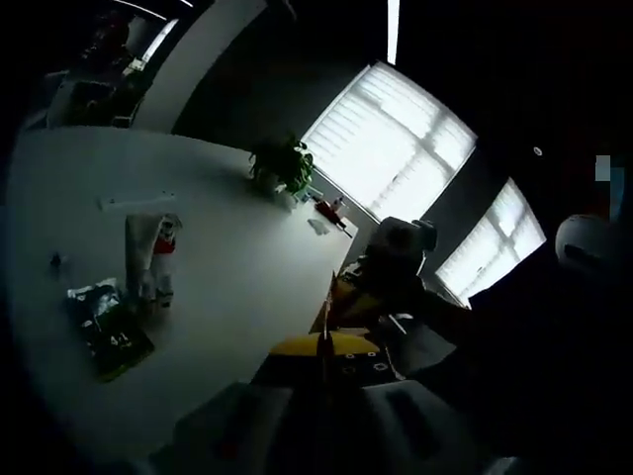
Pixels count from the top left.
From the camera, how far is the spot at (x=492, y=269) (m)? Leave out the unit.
2.12
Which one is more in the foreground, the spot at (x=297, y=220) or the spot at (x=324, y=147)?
spot at (x=297, y=220)
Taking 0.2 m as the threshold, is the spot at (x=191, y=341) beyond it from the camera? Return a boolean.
true
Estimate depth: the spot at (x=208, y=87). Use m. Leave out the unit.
2.27
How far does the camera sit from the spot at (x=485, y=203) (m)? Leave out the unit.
2.00
